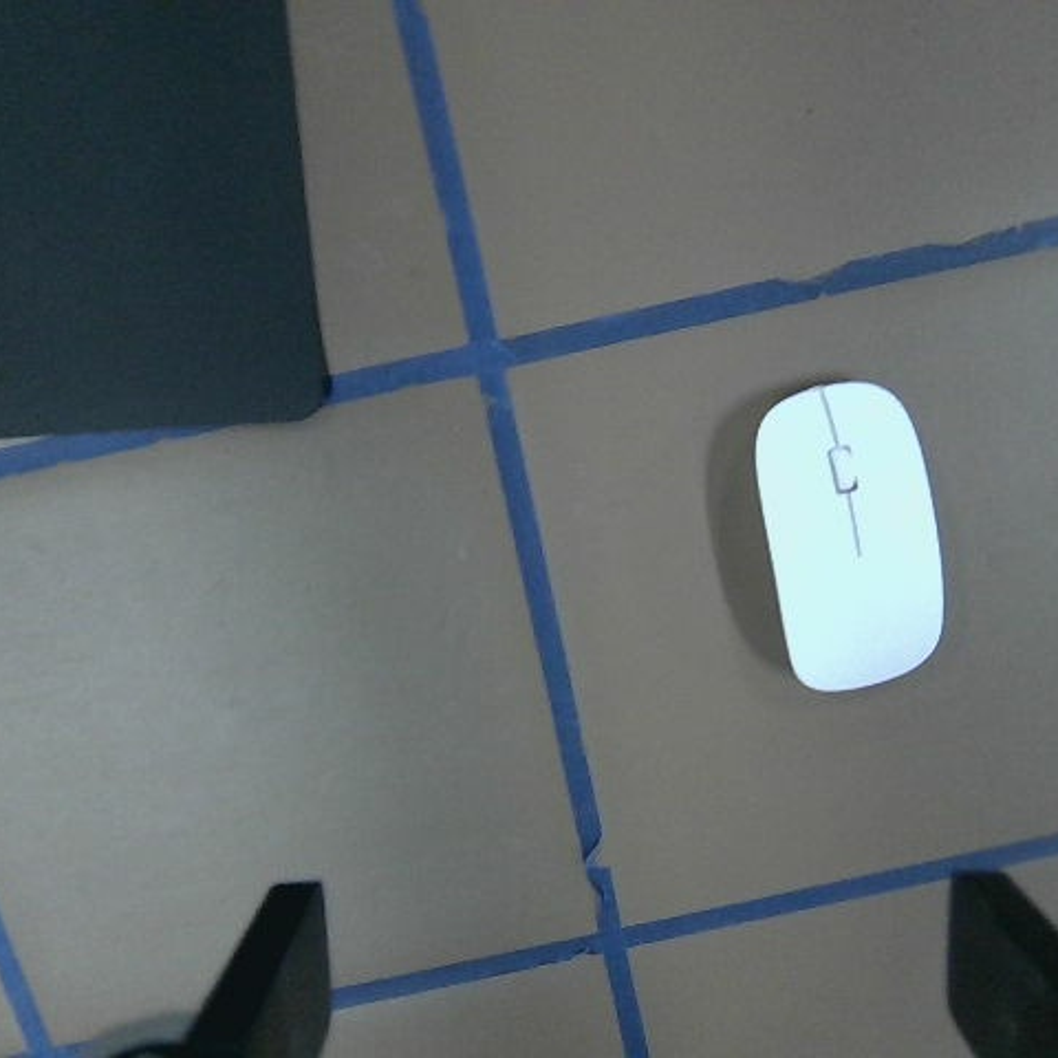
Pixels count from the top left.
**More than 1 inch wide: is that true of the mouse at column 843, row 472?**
yes

